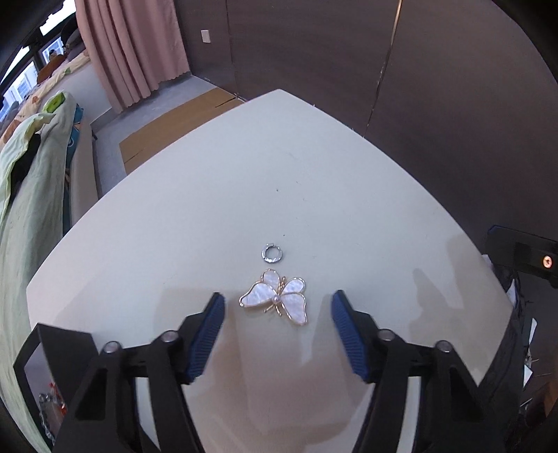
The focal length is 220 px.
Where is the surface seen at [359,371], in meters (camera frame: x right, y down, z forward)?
(0.031, 0.052, 0.068)

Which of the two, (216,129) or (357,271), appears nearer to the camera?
(357,271)

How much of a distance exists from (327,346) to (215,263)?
0.090 metres

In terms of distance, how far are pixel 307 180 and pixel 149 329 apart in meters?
0.164

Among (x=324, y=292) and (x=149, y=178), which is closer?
(x=324, y=292)

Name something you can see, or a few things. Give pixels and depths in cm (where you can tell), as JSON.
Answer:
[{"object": "white table", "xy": [216, 194], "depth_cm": 16.2}, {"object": "small silver ring", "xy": [272, 252]}, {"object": "butterfly brooch", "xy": [276, 297], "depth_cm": 12.8}]

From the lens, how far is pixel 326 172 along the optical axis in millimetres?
168

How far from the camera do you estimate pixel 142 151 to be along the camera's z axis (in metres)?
0.835

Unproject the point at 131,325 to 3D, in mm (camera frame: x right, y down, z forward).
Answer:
(-109, 64, 121)

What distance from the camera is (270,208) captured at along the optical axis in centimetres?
15.6

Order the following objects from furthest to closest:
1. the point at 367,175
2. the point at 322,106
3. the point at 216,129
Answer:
the point at 322,106
the point at 216,129
the point at 367,175

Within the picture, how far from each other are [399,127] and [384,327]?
53.4 centimetres

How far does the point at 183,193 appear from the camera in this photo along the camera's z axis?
0.537 feet

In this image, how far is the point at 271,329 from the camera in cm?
12.2

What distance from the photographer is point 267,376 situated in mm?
110

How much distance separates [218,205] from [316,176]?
80 millimetres

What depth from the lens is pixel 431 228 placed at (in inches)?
5.69

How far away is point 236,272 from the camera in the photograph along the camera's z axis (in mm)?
137
